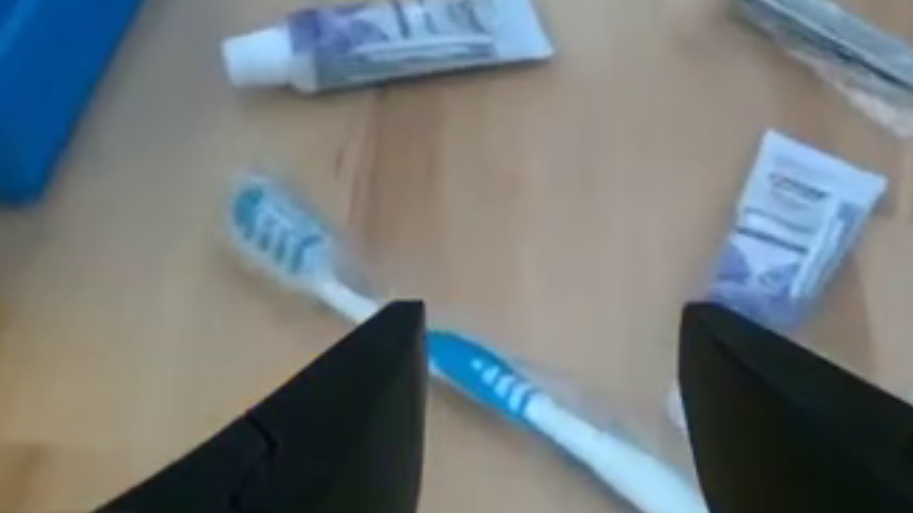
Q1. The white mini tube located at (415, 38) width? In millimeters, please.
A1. Around 25 millimeters across.

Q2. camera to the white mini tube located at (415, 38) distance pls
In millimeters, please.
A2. Looks like 282 millimeters.

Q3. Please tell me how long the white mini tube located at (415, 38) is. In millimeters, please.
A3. I'd put the white mini tube located at (415, 38) at 99 millimeters.

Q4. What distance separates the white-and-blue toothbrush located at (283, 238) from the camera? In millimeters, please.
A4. It's roughly 240 millimeters from the lens.

